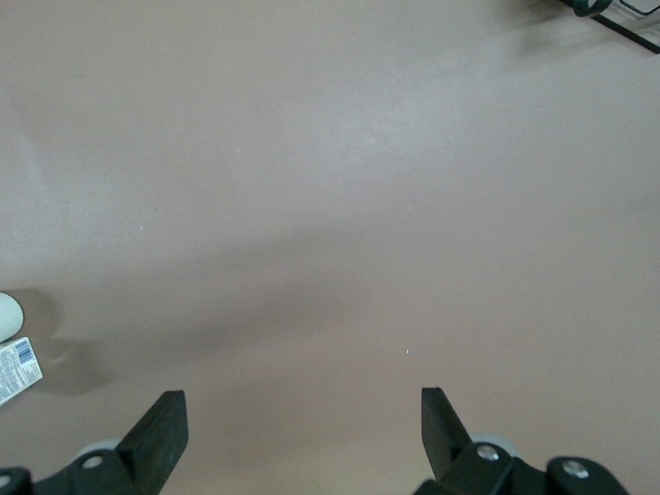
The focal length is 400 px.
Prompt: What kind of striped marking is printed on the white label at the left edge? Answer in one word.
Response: Barcode

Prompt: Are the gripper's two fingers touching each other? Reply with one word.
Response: No

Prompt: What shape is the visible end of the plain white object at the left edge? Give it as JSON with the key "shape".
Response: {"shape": "rounded"}

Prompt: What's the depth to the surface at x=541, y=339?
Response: 24 inches

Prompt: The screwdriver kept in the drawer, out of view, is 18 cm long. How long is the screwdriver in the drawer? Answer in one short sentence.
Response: The screwdriver is 18 cm long.

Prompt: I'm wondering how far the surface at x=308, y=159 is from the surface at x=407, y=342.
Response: 12 inches

